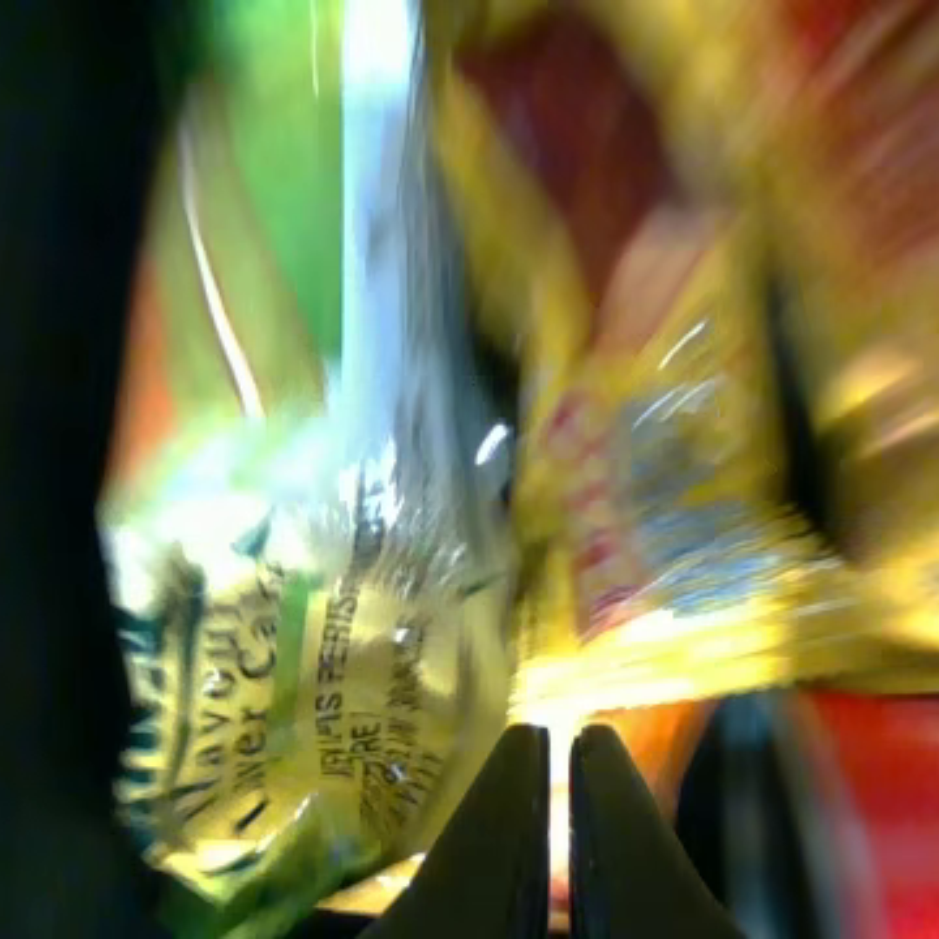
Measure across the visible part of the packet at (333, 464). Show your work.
True size ≈ 4.1 cm
Opposite edges: (123, 477), (496, 455)
Size in the image = √((496 − 123)² + (477 − 455)²) = 374 px
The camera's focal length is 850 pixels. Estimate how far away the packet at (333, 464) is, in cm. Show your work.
Distance = focal length × true size / size in the image = 850 × 4.1 / 374 = 9.3 cm
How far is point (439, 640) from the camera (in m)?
0.10
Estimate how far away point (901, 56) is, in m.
0.10
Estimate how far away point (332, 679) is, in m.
0.10
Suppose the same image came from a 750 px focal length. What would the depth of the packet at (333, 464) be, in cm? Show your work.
Distance = focal length × true size / size in the image = 750 × 4.1 / 374 = 8.2 cm
